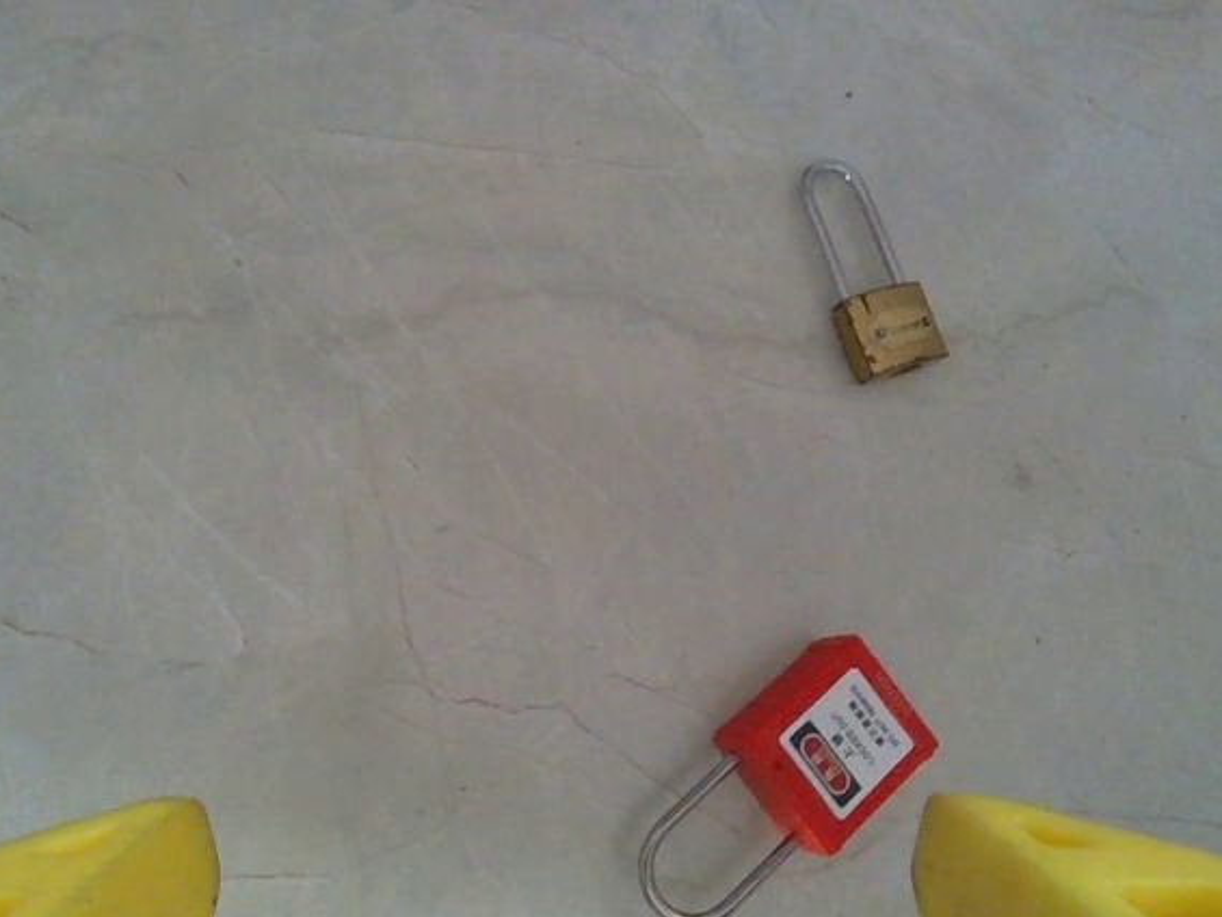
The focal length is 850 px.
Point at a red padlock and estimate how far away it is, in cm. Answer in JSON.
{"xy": [831, 736], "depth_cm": 21.9}
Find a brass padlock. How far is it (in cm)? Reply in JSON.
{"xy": [887, 329], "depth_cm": 25.7}
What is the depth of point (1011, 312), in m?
0.285
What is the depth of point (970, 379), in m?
0.276
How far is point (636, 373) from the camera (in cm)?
24.8
